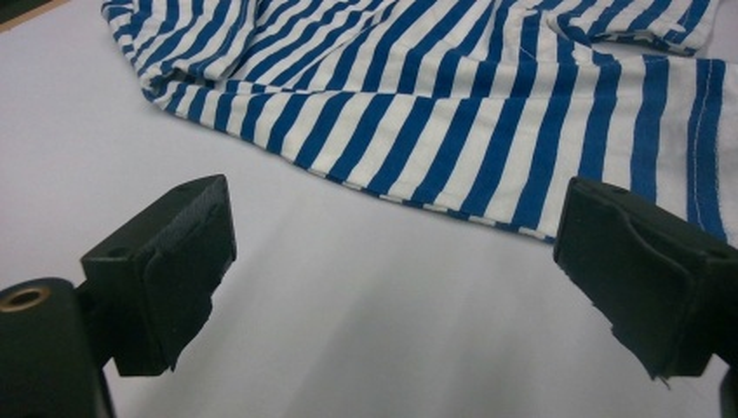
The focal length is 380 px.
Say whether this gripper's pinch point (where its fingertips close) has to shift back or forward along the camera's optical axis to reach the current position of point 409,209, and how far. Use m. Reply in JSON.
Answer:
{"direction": "forward", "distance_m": 0.042}

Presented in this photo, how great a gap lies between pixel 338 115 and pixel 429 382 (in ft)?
0.390

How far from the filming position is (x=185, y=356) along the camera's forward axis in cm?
12.5

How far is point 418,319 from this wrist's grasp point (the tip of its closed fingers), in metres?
0.037

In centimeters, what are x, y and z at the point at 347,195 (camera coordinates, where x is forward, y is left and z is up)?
(16.1, 0.9, 0.6)

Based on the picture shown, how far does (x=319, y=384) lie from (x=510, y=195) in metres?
0.098

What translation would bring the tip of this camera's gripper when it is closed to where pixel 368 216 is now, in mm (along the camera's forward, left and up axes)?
(42, 10, -1)

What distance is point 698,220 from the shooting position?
132mm

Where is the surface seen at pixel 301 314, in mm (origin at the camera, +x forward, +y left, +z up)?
(130, 23, -36)

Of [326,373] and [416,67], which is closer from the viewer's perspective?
[326,373]

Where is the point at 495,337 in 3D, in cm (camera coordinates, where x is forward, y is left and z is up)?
(11.8, -4.0, -4.0)

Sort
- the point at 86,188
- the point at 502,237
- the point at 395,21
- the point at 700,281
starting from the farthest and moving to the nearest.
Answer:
the point at 395,21, the point at 86,188, the point at 502,237, the point at 700,281

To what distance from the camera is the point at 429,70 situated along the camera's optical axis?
192mm

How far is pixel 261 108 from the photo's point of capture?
187 mm

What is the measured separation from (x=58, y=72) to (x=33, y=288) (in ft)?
0.920

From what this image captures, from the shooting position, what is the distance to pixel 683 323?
0.209 ft

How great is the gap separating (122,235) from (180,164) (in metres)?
0.131

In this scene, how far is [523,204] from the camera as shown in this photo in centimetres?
14.5

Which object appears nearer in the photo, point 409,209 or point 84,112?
point 409,209

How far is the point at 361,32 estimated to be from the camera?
0.791 ft

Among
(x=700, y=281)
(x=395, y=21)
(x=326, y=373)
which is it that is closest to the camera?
(x=700, y=281)

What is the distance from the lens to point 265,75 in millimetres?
226

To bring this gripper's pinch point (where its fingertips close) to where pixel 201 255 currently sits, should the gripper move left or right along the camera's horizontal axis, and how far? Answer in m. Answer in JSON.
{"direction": "left", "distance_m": 0.046}

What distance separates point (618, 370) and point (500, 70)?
13.7 centimetres

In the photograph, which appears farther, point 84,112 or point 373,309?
point 84,112

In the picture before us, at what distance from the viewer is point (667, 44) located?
19.2cm

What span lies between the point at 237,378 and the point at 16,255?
0.122m
